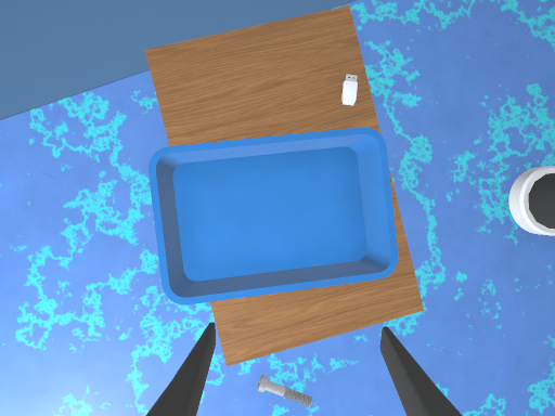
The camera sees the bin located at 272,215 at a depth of 45.1 centimetres.
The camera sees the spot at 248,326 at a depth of 45.3 centimetres.
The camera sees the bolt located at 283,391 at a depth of 44.4 centimetres.
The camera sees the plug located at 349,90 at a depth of 45.2 centimetres.
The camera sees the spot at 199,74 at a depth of 44.6 centimetres.
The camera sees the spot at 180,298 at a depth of 36.5 centimetres.
